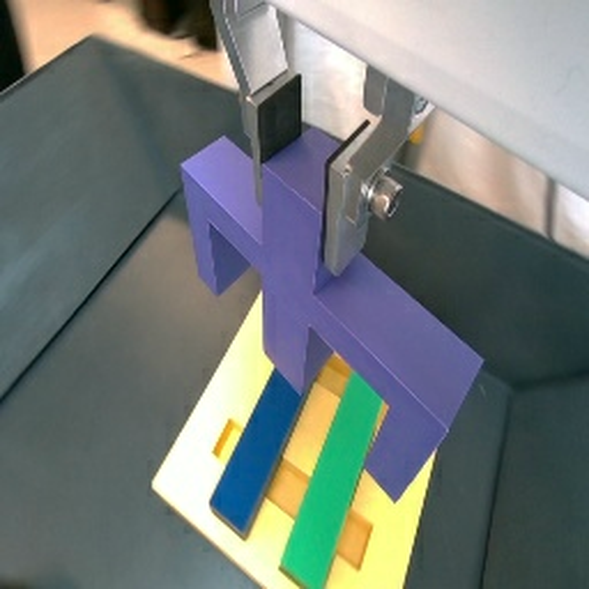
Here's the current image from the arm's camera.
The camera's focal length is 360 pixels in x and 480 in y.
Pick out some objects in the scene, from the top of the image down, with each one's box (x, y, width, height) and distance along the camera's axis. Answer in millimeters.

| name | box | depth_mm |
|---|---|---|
| yellow board | [152, 297, 281, 292] | 320 |
| blue bar | [209, 370, 95, 166] | 323 |
| green bar | [281, 373, 101, 216] | 291 |

